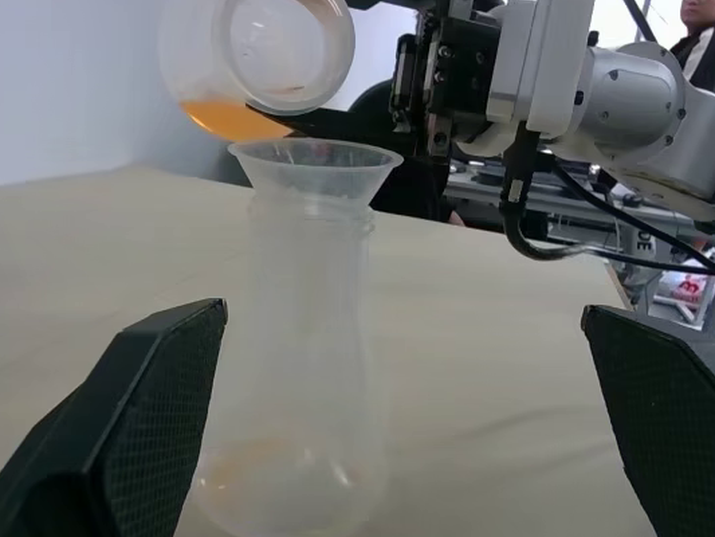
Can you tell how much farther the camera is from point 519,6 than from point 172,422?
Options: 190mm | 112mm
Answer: 112mm
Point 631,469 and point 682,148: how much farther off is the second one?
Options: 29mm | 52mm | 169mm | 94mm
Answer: 169mm
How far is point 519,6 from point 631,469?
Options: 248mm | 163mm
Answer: 163mm
